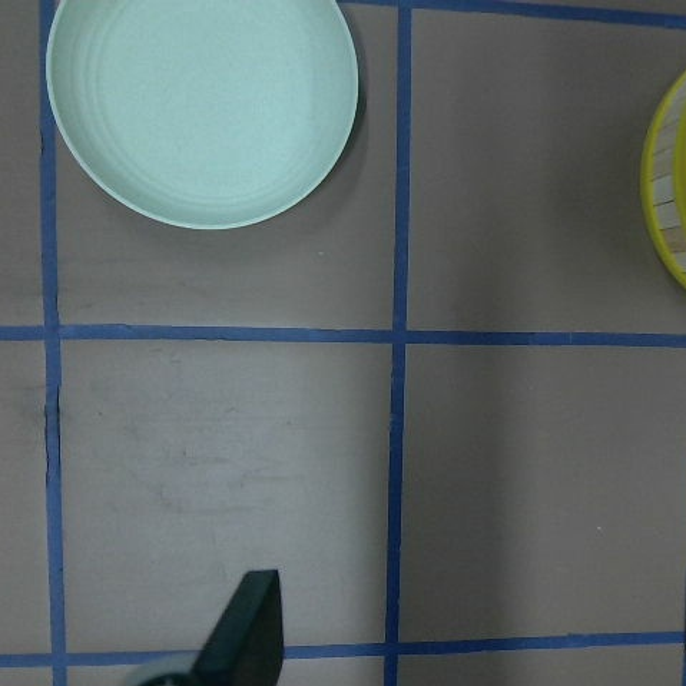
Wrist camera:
Determine the vertical component, in the gripper camera image, of the pale green plate at (205, 110)'s offset from the gripper's pointing line. In millimeters, please. Format: JSON Count down as positive.
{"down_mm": -187}
Does aligning the hand with the pale green plate at (205, 110) involve moving right? Format: JSON
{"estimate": false}
Distance the end effector must still advance to draw level with the pale green plate at (205, 110) (millimeters)? Format: JSON
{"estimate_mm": 317}
